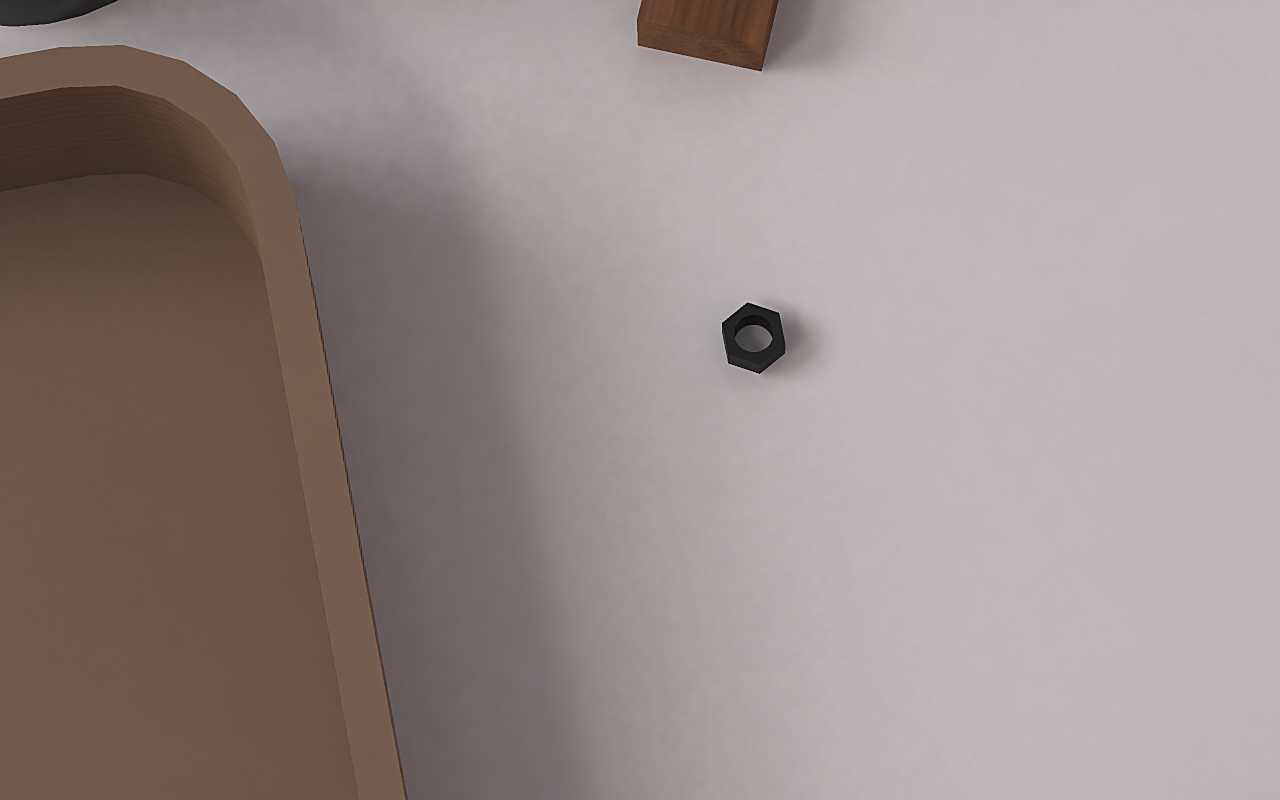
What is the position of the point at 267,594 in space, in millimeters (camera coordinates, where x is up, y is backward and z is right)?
(-32, -898, -61)

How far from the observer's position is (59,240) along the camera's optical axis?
3.011 feet

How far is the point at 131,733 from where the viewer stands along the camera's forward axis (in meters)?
0.891

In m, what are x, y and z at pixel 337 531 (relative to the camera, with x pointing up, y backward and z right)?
(-0.021, -0.859, -0.047)

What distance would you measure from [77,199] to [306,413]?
77 millimetres

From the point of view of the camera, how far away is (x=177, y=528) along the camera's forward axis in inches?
35.52

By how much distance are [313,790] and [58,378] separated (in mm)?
82

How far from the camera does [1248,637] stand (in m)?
0.897

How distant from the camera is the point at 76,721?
0.892 m

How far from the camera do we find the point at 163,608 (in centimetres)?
89.8

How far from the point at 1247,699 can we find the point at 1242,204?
8.5 cm

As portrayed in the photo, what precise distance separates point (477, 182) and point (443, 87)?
0.059ft

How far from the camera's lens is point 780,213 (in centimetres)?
92.1

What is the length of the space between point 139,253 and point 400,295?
4.4 cm

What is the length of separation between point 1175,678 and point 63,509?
0.603ft

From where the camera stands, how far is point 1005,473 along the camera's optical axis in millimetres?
906

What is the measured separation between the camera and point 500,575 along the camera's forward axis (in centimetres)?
90.2

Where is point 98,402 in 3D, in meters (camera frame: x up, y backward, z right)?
(0.000, -0.909, -0.089)
